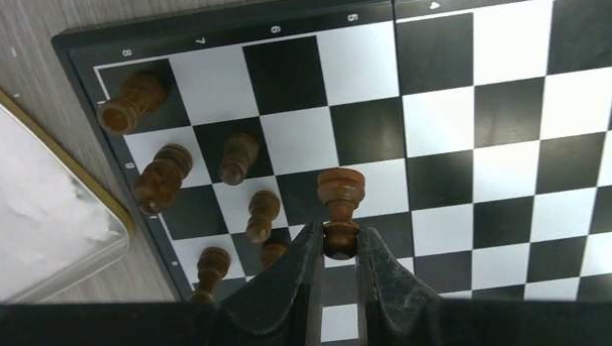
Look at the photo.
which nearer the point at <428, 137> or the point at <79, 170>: The point at <428, 137>.
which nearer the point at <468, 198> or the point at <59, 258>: The point at <468, 198>.
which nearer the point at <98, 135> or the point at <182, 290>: The point at <98, 135>.
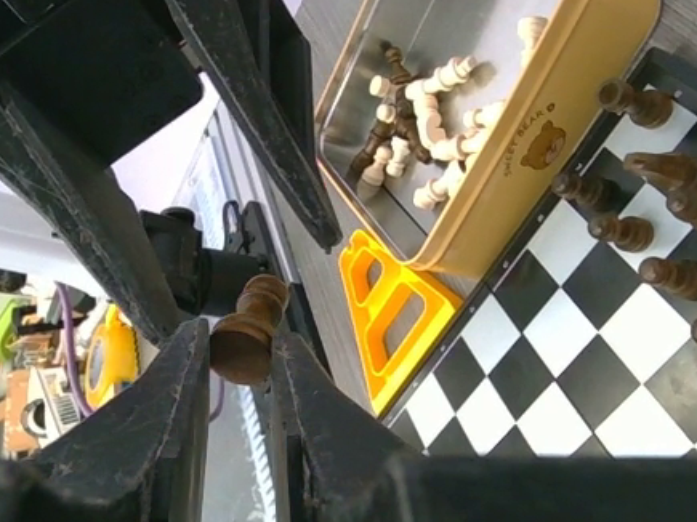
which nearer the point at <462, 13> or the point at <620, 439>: The point at <620, 439>.
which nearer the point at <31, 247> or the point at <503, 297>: The point at <503, 297>.
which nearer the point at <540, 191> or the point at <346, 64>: The point at <540, 191>.
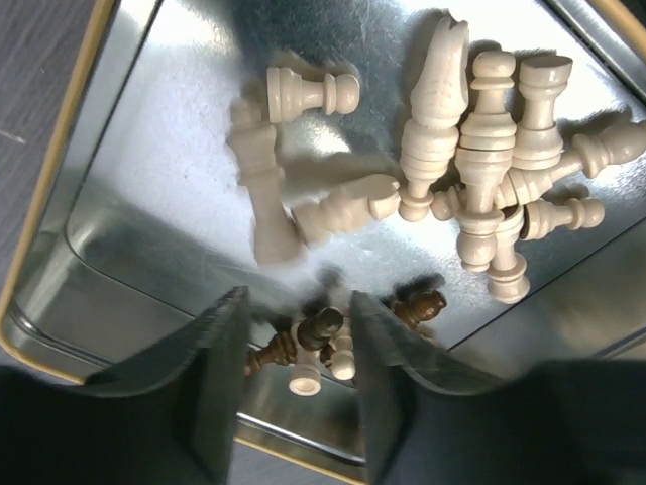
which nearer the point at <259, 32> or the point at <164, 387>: The point at <164, 387>.
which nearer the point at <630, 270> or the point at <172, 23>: The point at <172, 23>.
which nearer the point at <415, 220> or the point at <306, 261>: The point at <415, 220>.
